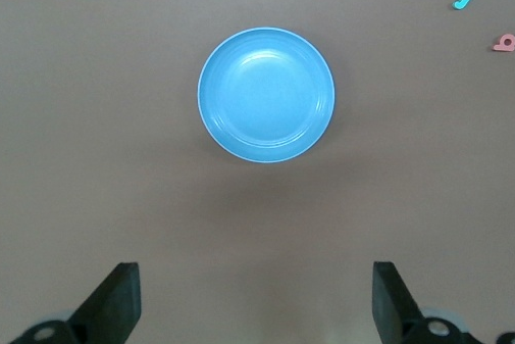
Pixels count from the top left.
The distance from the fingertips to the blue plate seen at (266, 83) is forty-four centimetres.
